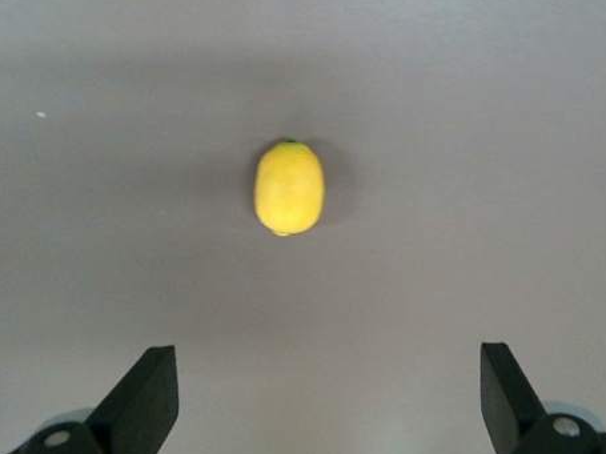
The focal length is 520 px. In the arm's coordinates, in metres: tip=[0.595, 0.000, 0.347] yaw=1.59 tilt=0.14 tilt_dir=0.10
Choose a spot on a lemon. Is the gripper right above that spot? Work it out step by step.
Lemon: at (289, 176)
Where the gripper would land: (343, 138)
Error right in the image ≈ -0.046 m
Error up in the image ≈ -0.021 m
Image right, in the arm's axes = (cos(yaw), sin(yaw)) = (cos(1.59), sin(1.59)) = (-0.019, 1.000)
Image up, in the arm's axes = (-sin(yaw), cos(yaw)) = (-1.000, -0.019)
Move = error right × image right + error up × image up = -0.046 × (-0.019, 1.000) + (-0.021) × (-1.000, -0.019) = (0.022, -0.046) m
Target = tip + move = (0.595, 0.000) + (0.022, -0.046) = (0.617, -0.046) m
Length of the move = √(0.022² + (-0.046)²) = 0.051 m
Lined up (within 0.02 m)? 0.051 ≥ 0.02, so no
